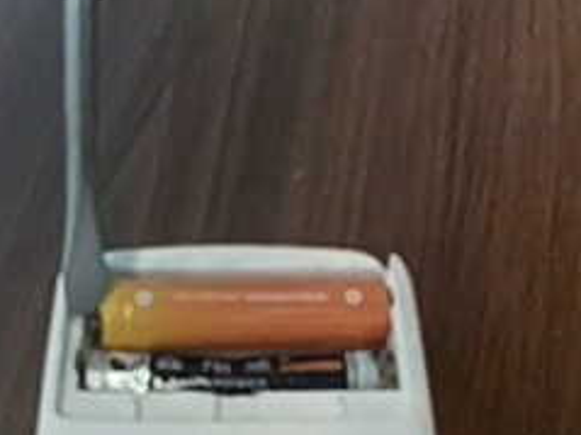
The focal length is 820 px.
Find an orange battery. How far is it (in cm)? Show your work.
Pixel: (154, 314)
Edge pixels: (98, 314), (387, 314)
Span in pixels = 387 - 98 = 289 px
Physical span ≈ 4.2 cm
Distance from the camera = focal length · physical span / span in pixels = 820 · 4.2 / 289 = 11.9 cm
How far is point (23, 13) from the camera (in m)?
0.331
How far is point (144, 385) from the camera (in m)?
0.112
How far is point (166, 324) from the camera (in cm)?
11.7
